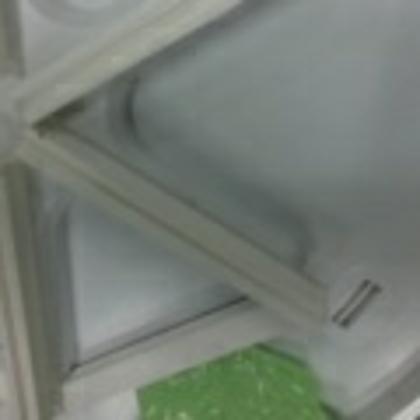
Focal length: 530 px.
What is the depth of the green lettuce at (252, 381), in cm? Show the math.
Physical span ≈ 4.6 cm
Edges: (162, 381), (316, 381)
Span in the image = 316 - 162 = 154 px
Depth = focal length × physical span / span in the image = 530 × 4.6 / 154 = 15.8 cm
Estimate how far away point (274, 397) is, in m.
0.156
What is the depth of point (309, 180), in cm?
13.4
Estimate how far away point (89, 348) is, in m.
0.162
